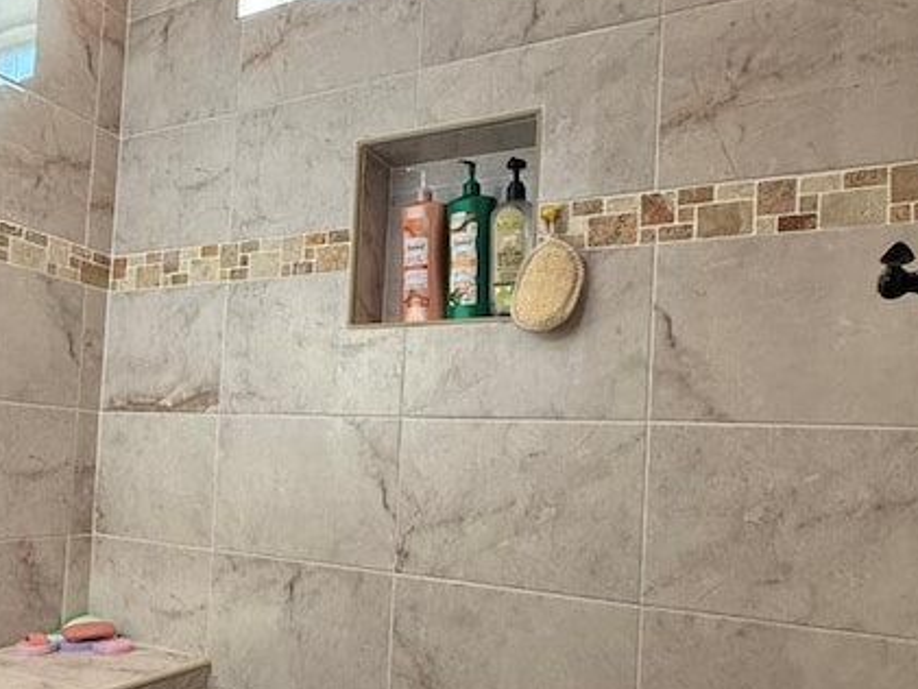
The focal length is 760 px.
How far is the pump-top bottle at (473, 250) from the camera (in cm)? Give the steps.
Edge pixels: (472, 160), (465, 319)
True size ≈ 29.6 cm
Size in the image = √((472 - 465)² + (319 - 160)²) = 159 px
Distance from the camera = focal length × true size / size in the image = 760 × 29.6 / 159 = 141.5 cm
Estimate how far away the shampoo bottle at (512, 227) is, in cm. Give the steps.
Edge pixels: (517, 156), (506, 316)
True size ≈ 29.6 cm
Size in the image = √((517 - 506)² + (316 - 156)²) = 160 px
Distance from the camera = focal length × true size / size in the image = 760 × 29.6 / 160 = 140.6 cm
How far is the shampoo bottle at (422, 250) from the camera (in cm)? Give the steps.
Edge pixels: (424, 174), (424, 324)
True size ≈ 29.0 cm
Size in the image = 324 - 174 = 150 px
Distance from the camera = focal length × true size / size in the image = 760 × 29.0 / 150 = 146.9 cm
